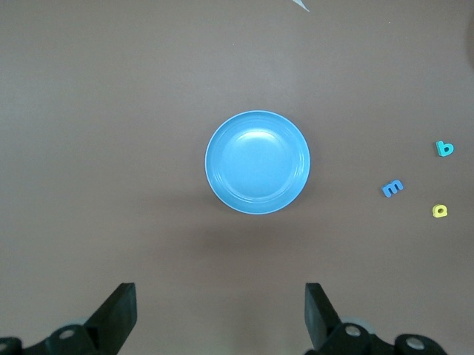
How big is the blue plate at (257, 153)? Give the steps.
Real size ~ 19.6 cm
Edges: (220, 199), (294, 125)
Size in the image = sqrt((294 - 220)**2 + (199 - 125)**2) = 105 px
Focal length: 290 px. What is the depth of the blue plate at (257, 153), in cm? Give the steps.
Distance from the camera = focal length * real size / size in the image = 290 * 19.6 / 105 = 54.1 cm
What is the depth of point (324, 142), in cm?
55.4
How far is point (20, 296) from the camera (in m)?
0.617
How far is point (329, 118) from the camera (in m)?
0.546
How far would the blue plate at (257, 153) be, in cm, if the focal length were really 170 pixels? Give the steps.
Distance from the camera = focal length * real size / size in the image = 170 * 19.6 / 105 = 31.7 cm
